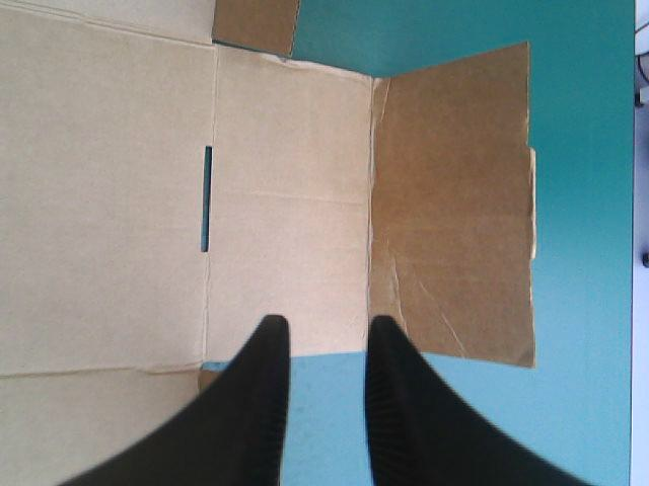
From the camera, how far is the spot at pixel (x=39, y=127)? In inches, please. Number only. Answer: 9.4
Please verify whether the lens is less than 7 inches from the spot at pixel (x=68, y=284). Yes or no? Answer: no
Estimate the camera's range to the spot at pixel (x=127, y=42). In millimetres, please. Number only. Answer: 257
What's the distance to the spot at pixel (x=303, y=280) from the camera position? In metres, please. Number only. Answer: 0.293
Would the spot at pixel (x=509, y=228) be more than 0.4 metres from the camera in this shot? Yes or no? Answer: no
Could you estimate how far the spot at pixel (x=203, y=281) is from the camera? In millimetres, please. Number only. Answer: 269
